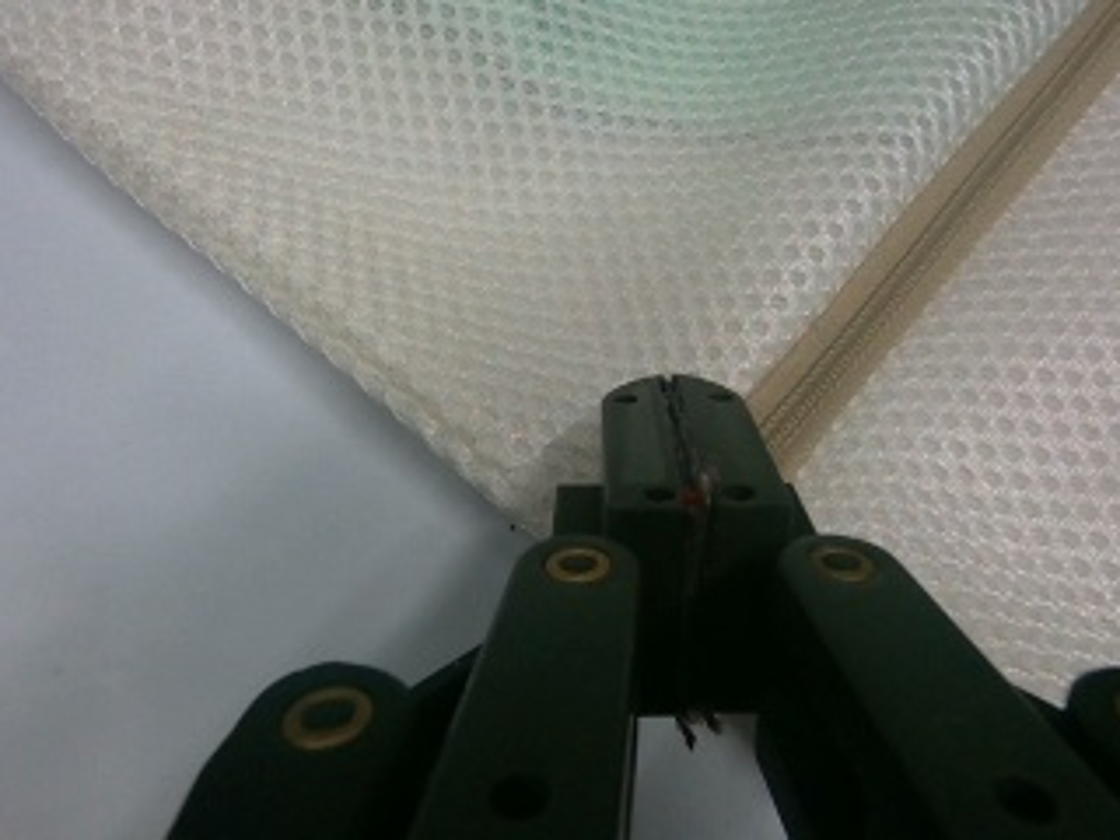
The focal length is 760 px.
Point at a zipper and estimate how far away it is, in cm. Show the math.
Location: (943, 218)
Endpoints: (925, 189), (979, 234)
Span in pixels = √((979 − 925)² + (234 − 189)²) = 70 px
Physical span ≈ 1.3 cm
Distance = focal length × physical span / span in pixels = 760 × 1.3 / 70 = 14.1 cm
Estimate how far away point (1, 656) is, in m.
0.098
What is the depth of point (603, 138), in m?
0.140
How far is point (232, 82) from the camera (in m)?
0.130
